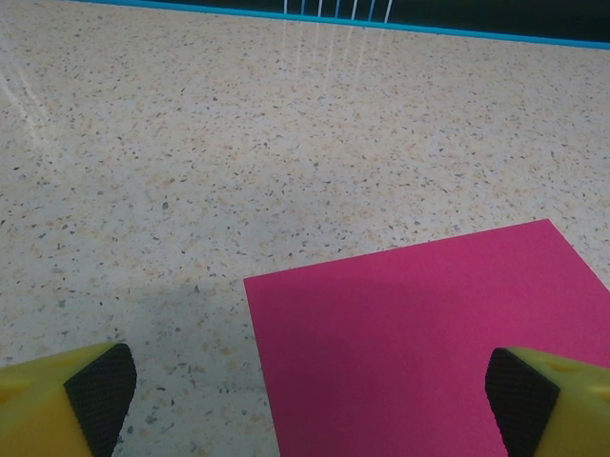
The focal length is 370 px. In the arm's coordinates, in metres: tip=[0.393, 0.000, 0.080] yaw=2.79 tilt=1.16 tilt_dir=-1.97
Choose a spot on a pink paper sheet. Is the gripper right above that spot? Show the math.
Pink paper sheet: at (376, 343)
Spot straight below the gripper: (291, 423)
Error right in the picture ≈ 0.039 m
Error up in the picture ≈ 0.034 m
Picture right, in the arm's axes = (cos(yaw), sin(yaw)) = (cos(2.79), sin(2.79)) = (-0.939, 0.344)
Picture up, in the arm's axes = (-sin(yaw), cos(yaw)) = (-0.344, -0.939)
Move = error right * picture right + error up * picture up = 0.039 * (-0.939, 0.344) + 0.034 * (-0.344, -0.939) = (-0.048, -0.019) m
New position = tip + move = (0.393, 0.000) + (-0.048, -0.019) = (0.345, -0.019) m
Distance to move = sqrt((-0.048)^2 + (-0.019)^2) = 0.052 m
Lined up (within 0.02 m)? 0.052 >= 0.02, so no
